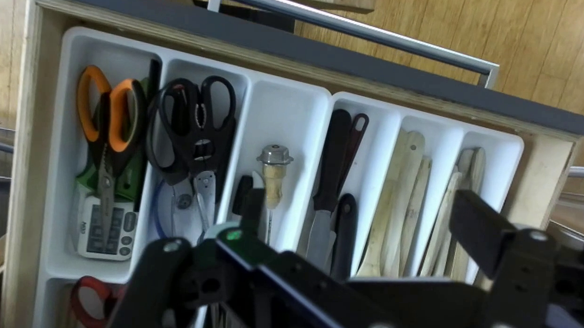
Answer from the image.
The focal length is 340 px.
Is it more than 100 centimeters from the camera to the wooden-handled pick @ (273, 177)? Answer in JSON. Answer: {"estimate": false}
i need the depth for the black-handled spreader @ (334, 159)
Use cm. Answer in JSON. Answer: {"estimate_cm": 44.9}
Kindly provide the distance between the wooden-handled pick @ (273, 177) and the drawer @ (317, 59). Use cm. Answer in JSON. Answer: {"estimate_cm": 15.6}
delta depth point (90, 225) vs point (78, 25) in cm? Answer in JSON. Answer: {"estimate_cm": 7.0}
